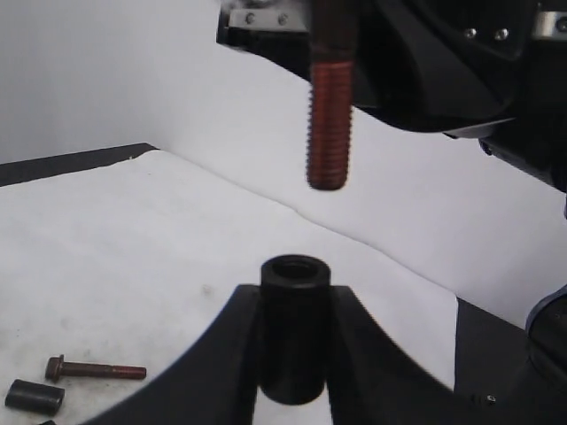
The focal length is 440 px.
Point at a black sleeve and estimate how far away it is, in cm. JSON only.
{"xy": [294, 323], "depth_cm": 10.3}
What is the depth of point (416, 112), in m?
0.148
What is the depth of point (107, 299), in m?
0.444
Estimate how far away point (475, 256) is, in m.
0.667
